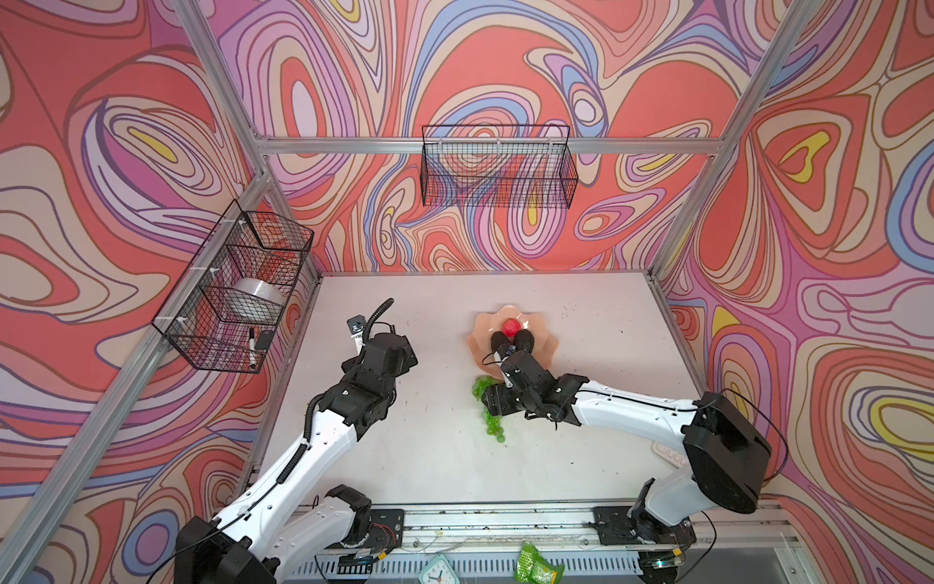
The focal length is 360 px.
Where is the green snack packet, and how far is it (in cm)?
(532, 567), 70.1 cm
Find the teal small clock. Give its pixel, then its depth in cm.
(439, 571), 68.4 cm
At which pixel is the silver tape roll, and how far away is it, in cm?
(257, 298), 70.8 cm
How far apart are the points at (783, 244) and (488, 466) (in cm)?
81.4
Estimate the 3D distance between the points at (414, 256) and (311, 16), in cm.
65.9
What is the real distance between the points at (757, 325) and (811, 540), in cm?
44.0
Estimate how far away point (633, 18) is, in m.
0.757
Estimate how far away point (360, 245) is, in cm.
118.3
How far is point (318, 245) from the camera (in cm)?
117.2
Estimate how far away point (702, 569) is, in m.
0.696
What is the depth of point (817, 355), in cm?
68.8
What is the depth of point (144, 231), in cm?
61.2
